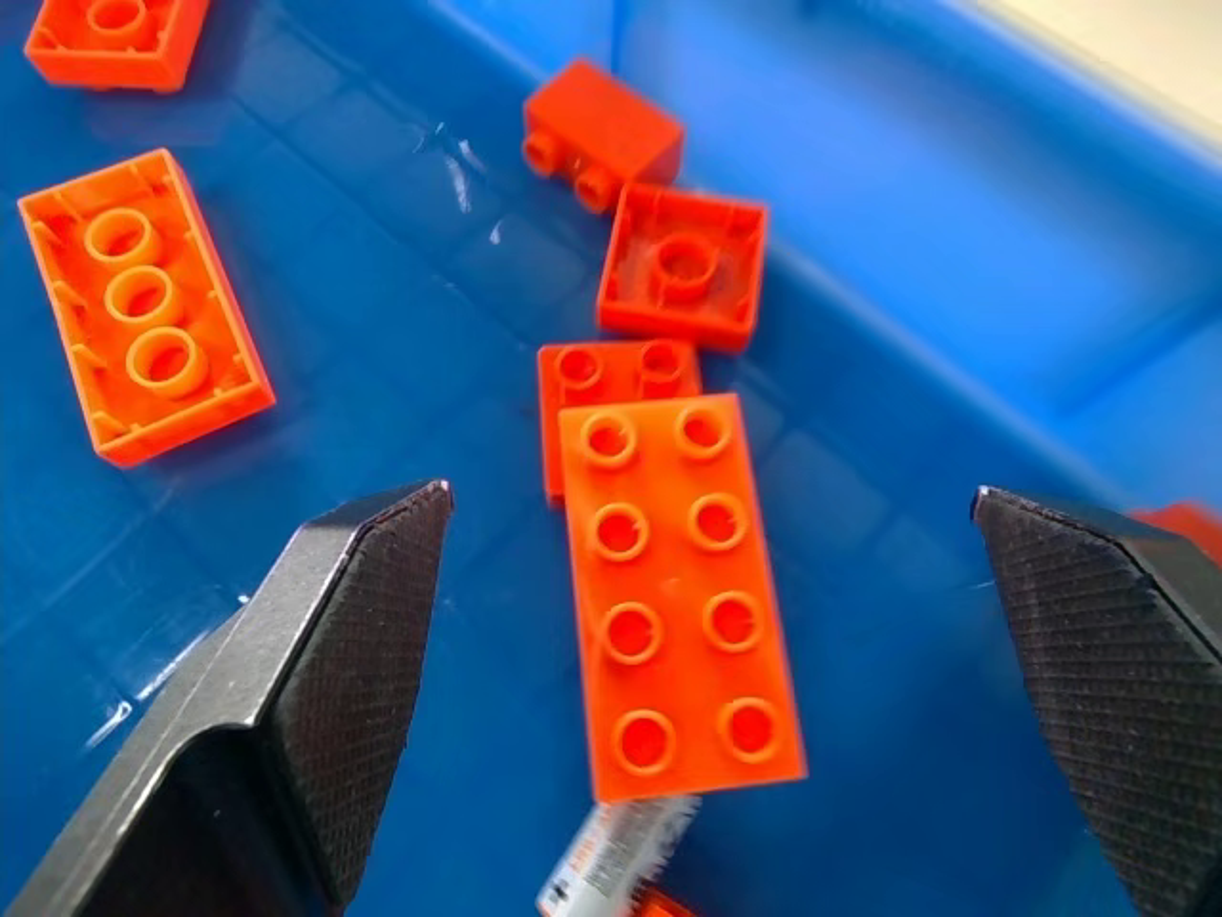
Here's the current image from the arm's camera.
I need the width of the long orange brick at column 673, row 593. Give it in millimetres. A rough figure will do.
The width of the long orange brick at column 673, row 593 is 31 mm.
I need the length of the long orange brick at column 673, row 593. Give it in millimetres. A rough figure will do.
Judging from the image, the long orange brick at column 673, row 593 is about 62 mm long.
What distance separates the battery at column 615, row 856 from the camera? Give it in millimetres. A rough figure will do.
From the viewpoint of this photo, the battery at column 615, row 856 is 117 mm away.
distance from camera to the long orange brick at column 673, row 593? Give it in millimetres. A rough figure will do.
The camera is separated from the long orange brick at column 673, row 593 by 118 mm.
